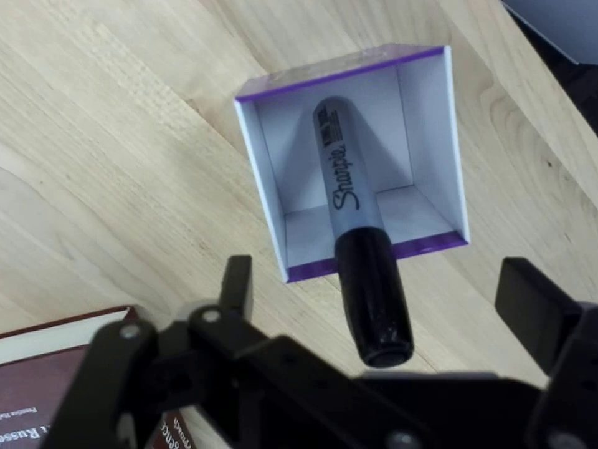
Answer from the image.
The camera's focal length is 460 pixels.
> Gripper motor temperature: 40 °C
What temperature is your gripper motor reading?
40 °C.
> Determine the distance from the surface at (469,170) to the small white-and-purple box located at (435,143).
75 mm.
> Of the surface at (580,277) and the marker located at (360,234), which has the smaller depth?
The marker located at (360,234).
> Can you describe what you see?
I see a Sharpie marker leaning in an open white box with purple edges on a wooden surface, with a dark red book at the lower left and my black gripper in the foreground.
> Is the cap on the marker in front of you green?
No, the cap is black.
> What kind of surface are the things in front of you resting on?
A light wooden surface.
